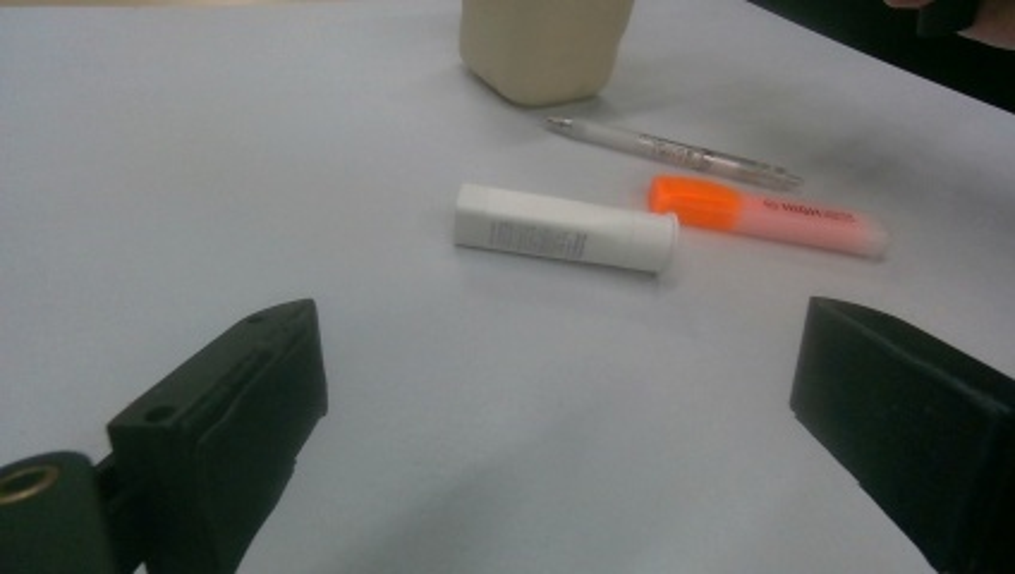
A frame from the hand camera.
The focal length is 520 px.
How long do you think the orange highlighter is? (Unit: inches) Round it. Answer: 5 inches.
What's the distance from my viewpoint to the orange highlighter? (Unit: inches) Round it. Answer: 10 inches.
